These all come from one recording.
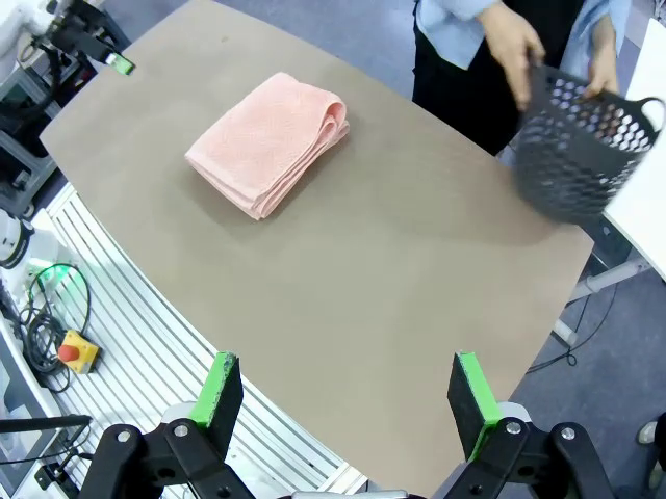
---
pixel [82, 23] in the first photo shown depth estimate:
42.6 cm.
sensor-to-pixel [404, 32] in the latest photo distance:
190.4 cm.
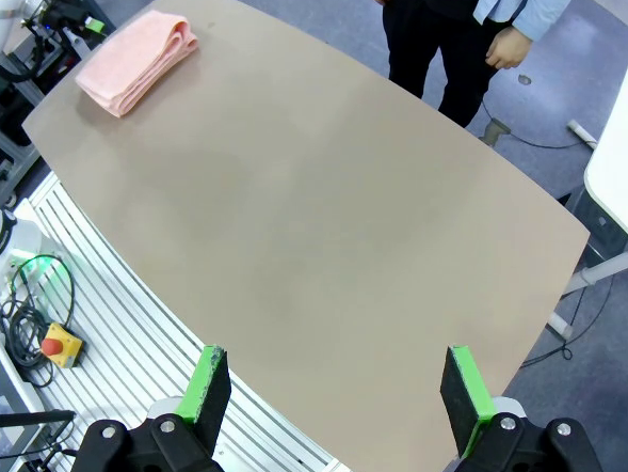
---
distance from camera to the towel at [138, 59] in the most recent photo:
72.6 cm.
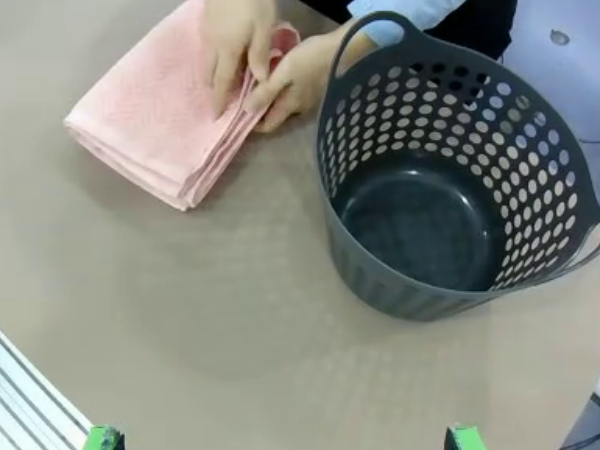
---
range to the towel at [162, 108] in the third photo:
63.8 cm.
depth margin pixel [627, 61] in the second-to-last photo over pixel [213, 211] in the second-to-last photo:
108.1 cm.
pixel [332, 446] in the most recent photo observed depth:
55.3 cm.
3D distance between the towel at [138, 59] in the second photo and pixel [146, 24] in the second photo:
12.0 cm.
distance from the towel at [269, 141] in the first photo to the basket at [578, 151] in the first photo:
49.8 cm.
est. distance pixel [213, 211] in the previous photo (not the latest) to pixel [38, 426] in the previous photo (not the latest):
63.5 cm.
